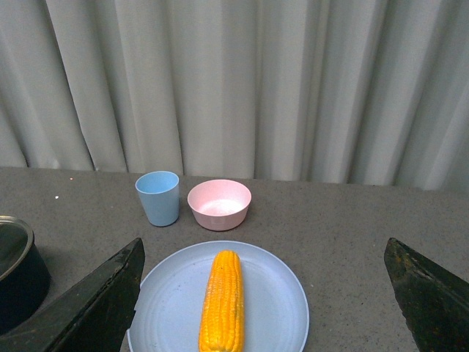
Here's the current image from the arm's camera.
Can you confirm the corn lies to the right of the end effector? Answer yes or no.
No
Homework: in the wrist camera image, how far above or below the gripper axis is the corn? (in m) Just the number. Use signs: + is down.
0.230
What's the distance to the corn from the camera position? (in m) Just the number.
0.324
